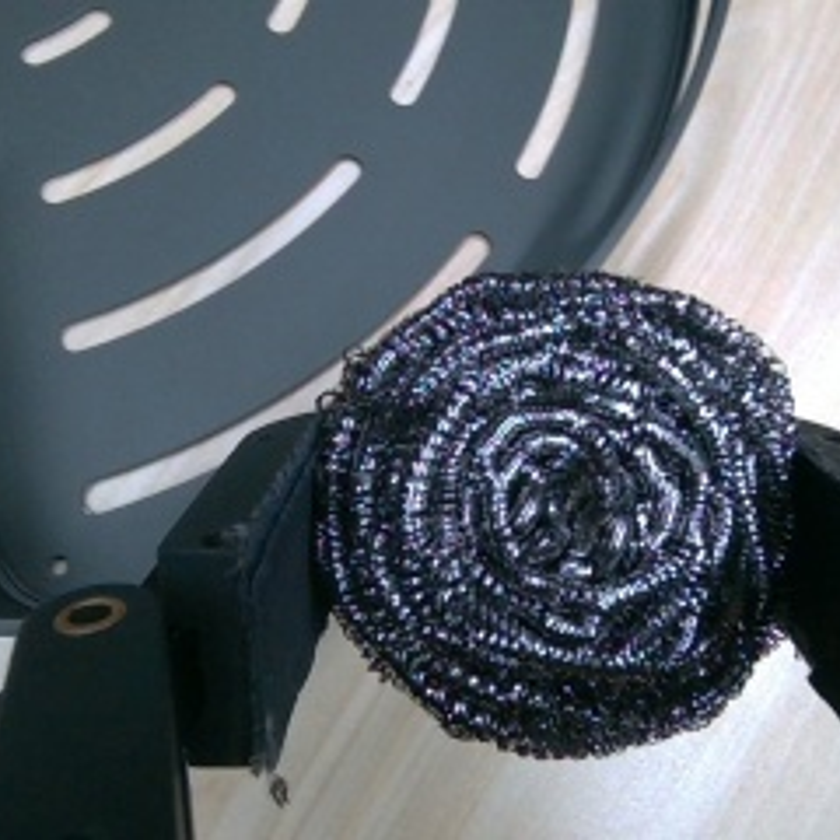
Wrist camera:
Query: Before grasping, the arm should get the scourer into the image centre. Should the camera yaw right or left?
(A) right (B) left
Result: A
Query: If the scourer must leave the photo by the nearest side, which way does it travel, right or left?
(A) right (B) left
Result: A
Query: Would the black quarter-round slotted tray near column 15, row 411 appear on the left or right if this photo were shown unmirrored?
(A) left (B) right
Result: A
